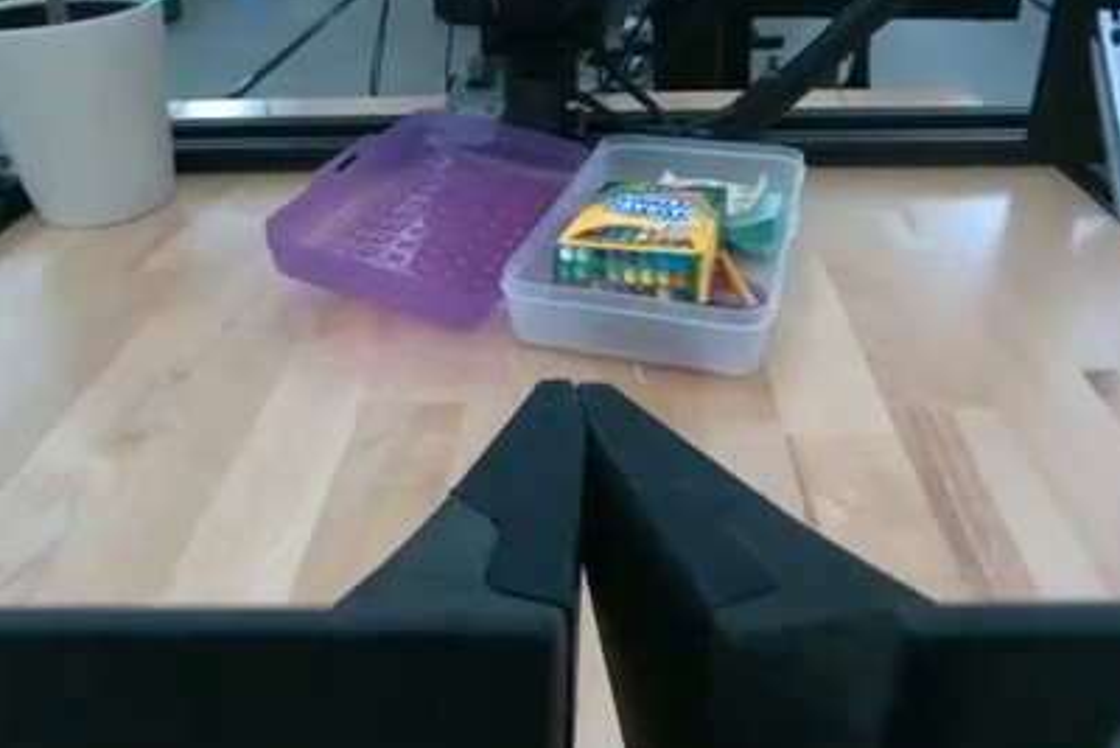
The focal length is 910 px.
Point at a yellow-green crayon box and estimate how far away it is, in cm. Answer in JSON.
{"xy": [637, 247], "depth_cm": 43.9}
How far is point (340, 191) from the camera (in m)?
0.538
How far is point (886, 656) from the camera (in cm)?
3.7
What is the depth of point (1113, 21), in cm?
56.8
